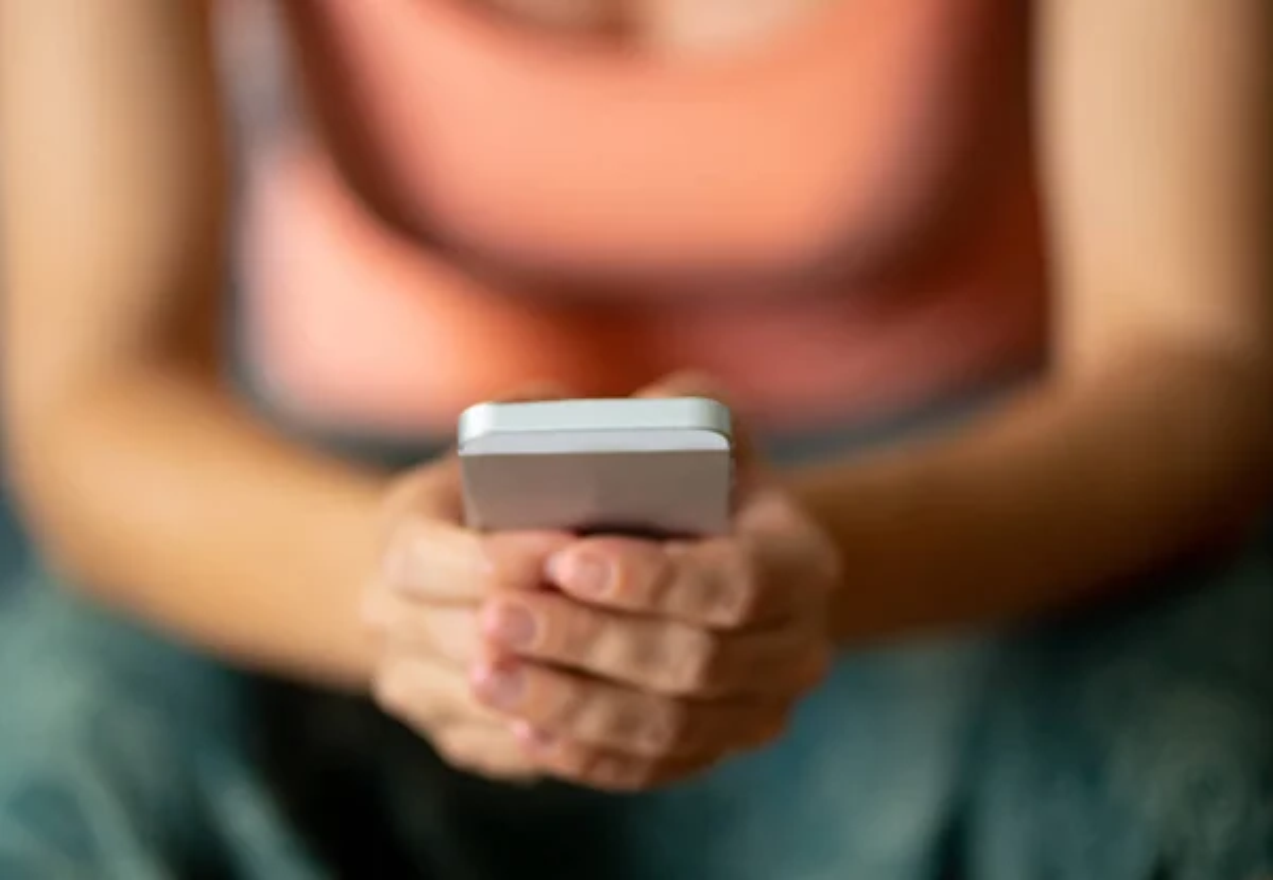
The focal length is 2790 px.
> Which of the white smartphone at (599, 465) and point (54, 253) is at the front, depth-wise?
the white smartphone at (599, 465)
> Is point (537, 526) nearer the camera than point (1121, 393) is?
yes
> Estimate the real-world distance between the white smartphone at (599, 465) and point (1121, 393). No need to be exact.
~270 mm
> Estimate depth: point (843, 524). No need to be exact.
~846 mm
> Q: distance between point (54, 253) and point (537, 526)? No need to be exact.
~262 mm
